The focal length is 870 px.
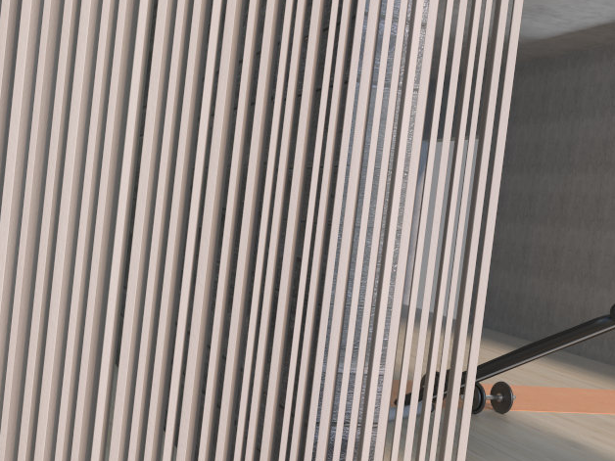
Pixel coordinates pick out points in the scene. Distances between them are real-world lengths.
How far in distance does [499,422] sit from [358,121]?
3.30 metres

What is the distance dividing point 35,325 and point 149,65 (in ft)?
11.7

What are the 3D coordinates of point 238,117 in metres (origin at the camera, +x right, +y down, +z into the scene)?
(-0.12, -0.19, 1.48)

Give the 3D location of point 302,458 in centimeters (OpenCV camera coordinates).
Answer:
(-1, 56, 212)

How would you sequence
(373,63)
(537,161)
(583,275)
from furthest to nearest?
(537,161) > (583,275) > (373,63)

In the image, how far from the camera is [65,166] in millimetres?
1381

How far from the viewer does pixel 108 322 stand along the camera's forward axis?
1414 mm

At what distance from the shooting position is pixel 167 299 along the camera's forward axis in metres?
1.45

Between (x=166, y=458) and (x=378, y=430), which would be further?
(x=378, y=430)

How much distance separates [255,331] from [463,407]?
1.49 feet

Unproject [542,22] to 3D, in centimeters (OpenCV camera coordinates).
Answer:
(194, -172, 725)

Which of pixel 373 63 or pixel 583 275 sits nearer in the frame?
pixel 373 63

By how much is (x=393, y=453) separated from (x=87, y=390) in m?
0.58

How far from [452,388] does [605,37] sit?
660cm

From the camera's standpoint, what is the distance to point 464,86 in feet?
5.36

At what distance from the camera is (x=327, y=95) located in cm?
153

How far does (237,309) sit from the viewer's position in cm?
149

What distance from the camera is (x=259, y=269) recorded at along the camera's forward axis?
150 cm

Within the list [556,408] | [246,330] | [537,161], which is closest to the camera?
[246,330]

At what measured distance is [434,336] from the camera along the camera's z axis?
1.63 meters

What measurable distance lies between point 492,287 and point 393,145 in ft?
23.6

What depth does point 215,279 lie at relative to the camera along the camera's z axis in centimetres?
304

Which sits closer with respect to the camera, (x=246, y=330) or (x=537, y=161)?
(x=246, y=330)
